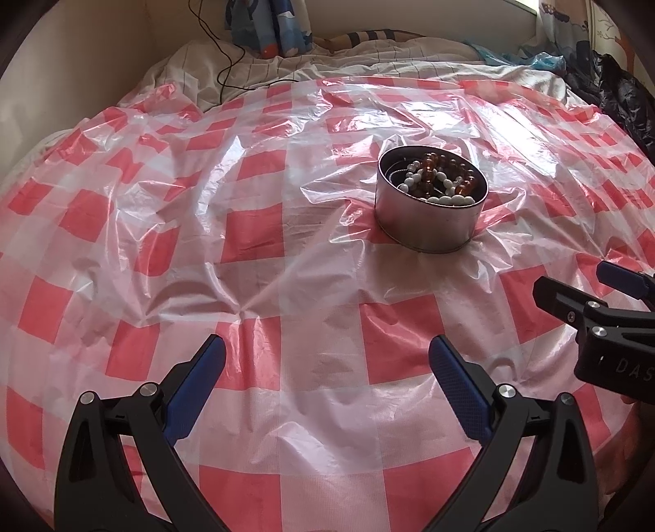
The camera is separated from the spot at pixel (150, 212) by 24.4 centimetres.
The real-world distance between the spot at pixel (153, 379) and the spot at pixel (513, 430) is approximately 21.2 centimetres.
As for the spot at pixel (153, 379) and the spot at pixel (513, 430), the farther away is the spot at pixel (153, 379).
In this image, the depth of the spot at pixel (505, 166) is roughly 24.1 centimetres.
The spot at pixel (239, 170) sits 27.0 centimetres from the camera.
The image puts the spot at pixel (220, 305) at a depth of 19.0 centimetres.
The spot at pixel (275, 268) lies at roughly 19.9 centimetres from the camera.
